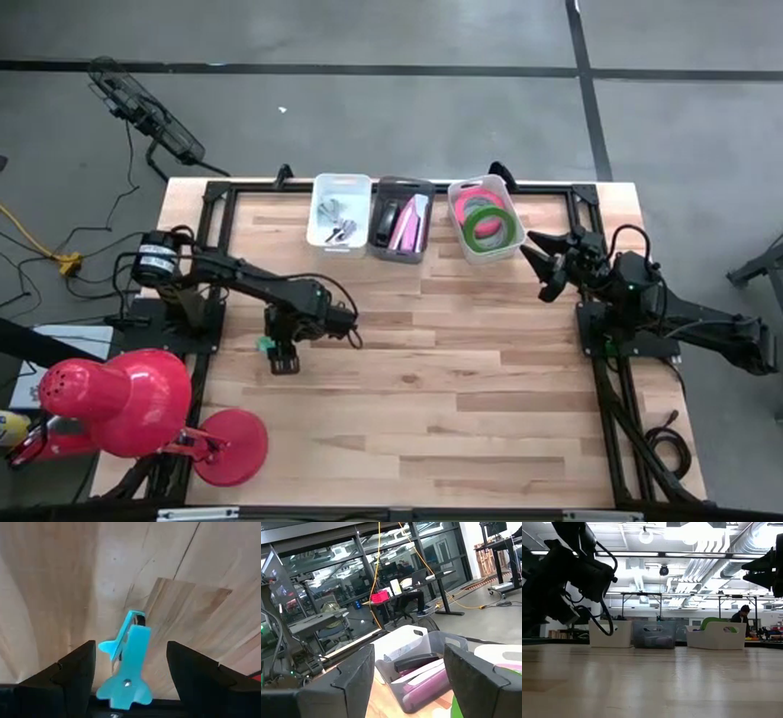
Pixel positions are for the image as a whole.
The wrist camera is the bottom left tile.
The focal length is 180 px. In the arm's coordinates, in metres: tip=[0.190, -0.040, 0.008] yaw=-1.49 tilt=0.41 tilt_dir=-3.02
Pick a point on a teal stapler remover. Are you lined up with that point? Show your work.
Teal stapler remover: at (125, 660)
Spot straight below the gripper: (132, 652)
Gap right in the picture: about -0.005 m
Gap up in the picture: about 0.003 m
Picture right, in the arm's axes = (cos(yaw), sin(yaw)) = (cos(-1.49), sin(-1.49)) = (0.081, -0.997)
Picture up, in the arm's axes = (-sin(yaw), cos(yaw)) = (0.997, 0.081)
Move = gap right * picture right + gap up * picture up = -0.005 * (0.081, -0.997) + 0.003 * (0.997, 0.081) = (0.003, 0.005) m
Target = tip + move = (0.190, -0.040) + (0.003, 0.005) = (0.193, -0.035) m
Distance to move = sqrt(0.003^2 + 0.005^2) = 0.006 m
Lined up (within 0.02 m)? 0.006 < 0.02, so yes
